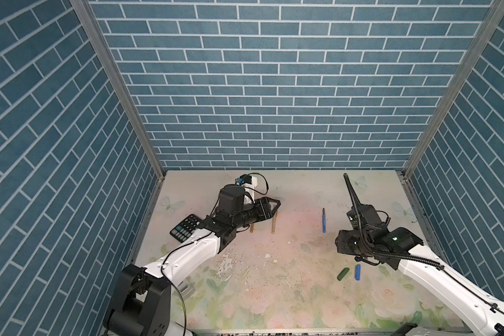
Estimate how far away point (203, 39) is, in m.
0.824
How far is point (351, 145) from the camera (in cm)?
115.7
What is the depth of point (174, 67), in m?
0.894
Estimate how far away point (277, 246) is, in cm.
99.1
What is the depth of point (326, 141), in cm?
113.7
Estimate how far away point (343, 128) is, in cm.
109.0
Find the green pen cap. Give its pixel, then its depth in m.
(345, 271), 0.919 m
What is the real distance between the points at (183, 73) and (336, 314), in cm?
96.8
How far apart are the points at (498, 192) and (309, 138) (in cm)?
66.4
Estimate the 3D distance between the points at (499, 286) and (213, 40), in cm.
115.1
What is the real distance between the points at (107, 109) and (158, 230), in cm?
47.5
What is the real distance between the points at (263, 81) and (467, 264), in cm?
96.0
